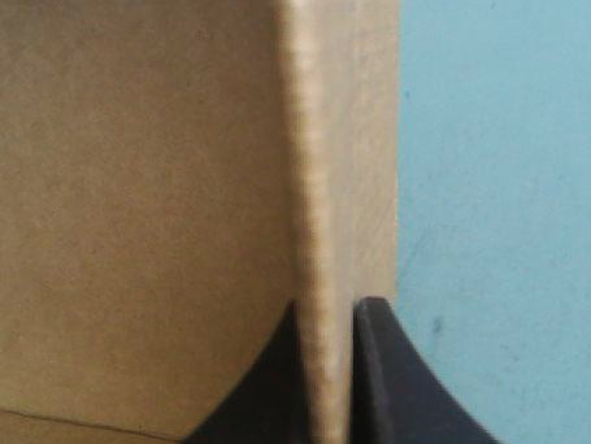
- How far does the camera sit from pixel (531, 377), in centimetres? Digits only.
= 36.4
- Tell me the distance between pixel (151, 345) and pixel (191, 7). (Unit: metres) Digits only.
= 0.097
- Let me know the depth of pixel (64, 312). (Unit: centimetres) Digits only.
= 19.5
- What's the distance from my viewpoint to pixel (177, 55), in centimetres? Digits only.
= 16.5
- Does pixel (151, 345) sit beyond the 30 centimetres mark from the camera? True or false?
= false
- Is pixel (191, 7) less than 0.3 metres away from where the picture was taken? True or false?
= true
